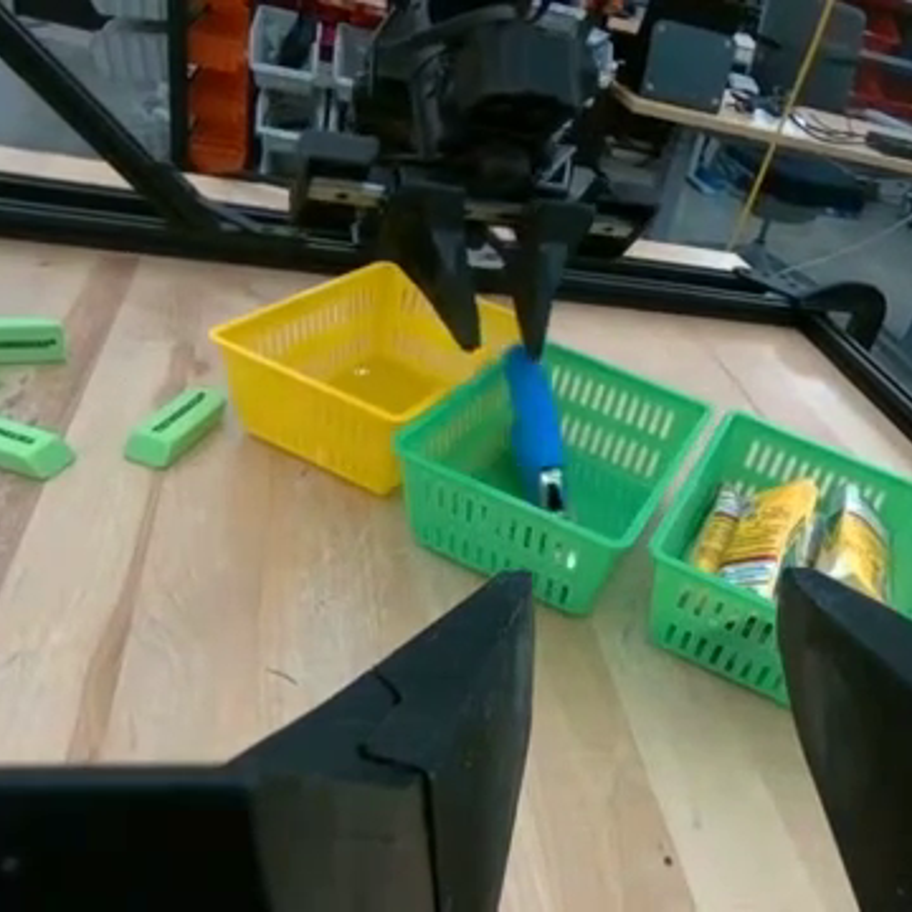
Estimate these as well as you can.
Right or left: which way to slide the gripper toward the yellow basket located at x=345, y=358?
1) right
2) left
2
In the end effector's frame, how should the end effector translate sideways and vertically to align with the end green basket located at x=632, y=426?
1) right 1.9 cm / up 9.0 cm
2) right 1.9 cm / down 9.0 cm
2
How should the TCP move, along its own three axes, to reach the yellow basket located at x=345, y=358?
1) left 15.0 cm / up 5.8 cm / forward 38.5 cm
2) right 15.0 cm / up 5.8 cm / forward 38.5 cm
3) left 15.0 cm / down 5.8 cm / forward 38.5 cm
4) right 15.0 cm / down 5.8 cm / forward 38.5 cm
3
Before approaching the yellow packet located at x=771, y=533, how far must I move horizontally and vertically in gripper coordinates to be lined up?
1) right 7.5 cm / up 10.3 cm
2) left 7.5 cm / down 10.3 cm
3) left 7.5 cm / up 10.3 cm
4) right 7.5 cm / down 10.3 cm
4
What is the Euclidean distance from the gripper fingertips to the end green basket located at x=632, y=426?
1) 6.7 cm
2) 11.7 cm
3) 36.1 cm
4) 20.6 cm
3
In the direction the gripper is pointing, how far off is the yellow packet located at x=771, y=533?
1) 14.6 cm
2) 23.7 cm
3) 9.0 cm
2
